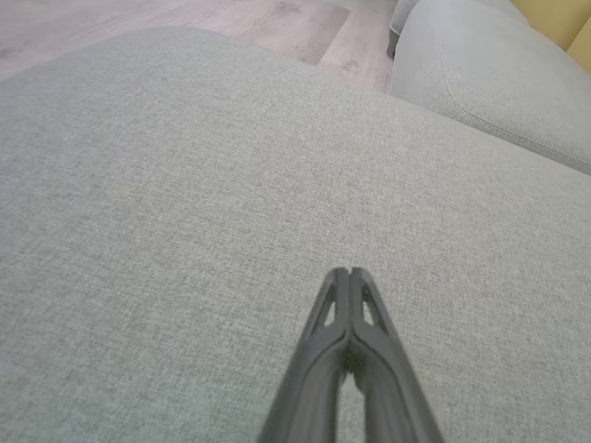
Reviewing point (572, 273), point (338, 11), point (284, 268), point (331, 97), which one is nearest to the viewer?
point (284, 268)

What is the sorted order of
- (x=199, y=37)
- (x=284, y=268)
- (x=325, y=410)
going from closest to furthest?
(x=325, y=410) → (x=284, y=268) → (x=199, y=37)

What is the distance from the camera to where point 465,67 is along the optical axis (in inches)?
25.42

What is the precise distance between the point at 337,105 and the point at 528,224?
186 millimetres

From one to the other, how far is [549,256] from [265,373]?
0.678 feet

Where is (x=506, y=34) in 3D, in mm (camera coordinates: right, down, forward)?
(561, -503, 930)

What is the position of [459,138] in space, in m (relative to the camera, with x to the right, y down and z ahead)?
(0.160, -0.082, 0.343)

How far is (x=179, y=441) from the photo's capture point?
0.413 feet

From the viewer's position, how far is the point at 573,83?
2.459ft

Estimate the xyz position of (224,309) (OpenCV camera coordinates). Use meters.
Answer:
(-0.031, 0.038, 0.161)

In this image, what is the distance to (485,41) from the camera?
0.779 metres

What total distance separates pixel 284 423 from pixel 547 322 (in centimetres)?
19.4

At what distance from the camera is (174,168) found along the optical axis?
219mm

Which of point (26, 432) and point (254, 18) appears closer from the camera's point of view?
point (26, 432)

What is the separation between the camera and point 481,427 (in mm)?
141

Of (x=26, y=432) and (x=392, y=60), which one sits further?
(x=392, y=60)

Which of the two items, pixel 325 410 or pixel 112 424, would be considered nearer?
pixel 325 410

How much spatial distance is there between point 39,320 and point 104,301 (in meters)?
0.022

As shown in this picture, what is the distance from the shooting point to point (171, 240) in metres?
0.182

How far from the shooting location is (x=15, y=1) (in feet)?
3.844

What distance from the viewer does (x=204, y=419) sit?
131 mm

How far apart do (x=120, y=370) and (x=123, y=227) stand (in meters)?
0.070

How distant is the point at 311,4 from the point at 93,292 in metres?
2.140
